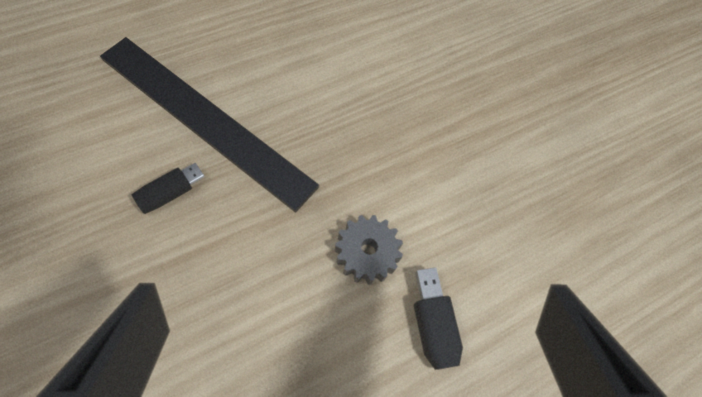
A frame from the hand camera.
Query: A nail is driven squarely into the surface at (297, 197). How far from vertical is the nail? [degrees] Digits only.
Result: 0
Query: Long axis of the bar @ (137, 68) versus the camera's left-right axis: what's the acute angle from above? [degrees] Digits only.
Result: 38
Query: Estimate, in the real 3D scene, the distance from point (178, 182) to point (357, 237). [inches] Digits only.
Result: 3
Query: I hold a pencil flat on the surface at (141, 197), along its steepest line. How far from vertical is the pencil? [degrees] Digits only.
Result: 85
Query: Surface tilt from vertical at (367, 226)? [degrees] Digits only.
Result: 90
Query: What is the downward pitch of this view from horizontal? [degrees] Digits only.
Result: 67
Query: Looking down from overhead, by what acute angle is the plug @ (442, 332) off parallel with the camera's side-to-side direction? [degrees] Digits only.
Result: 81
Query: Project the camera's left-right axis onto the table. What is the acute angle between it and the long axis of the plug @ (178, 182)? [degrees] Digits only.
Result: 36
